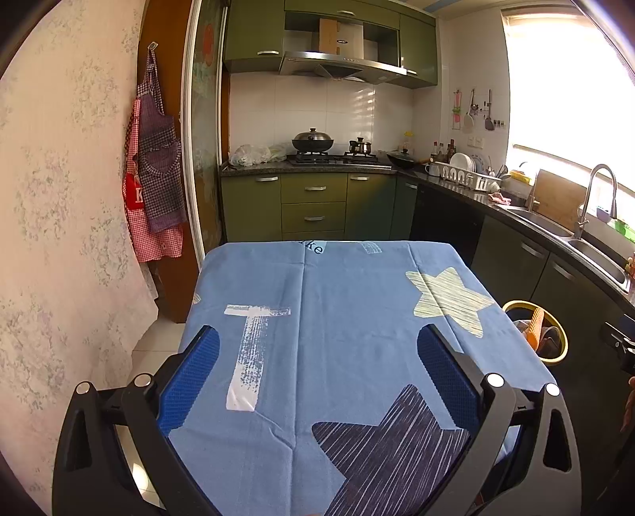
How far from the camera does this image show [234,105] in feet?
5.372

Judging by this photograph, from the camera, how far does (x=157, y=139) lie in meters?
0.771

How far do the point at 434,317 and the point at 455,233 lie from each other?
98.2cm

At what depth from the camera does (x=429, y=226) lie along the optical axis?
1.390 meters

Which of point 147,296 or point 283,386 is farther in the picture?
point 147,296

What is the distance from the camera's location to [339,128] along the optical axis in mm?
1893

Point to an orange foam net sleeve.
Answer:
(534, 328)

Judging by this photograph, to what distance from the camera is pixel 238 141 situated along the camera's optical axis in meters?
1.783

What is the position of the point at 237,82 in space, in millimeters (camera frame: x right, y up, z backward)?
(-638, 1486, -1543)

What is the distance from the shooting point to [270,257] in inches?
21.86

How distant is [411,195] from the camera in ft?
5.023

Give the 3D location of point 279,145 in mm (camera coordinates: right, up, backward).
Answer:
(-297, 980, -1867)

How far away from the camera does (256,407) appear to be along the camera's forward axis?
0.250 metres

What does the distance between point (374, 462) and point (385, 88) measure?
2479mm

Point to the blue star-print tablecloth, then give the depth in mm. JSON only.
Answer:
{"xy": [337, 337], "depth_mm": 358}

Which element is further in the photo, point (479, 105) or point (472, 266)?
point (479, 105)

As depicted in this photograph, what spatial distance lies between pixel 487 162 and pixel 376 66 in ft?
3.455

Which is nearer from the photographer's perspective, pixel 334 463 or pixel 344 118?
pixel 334 463

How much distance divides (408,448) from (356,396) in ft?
0.312
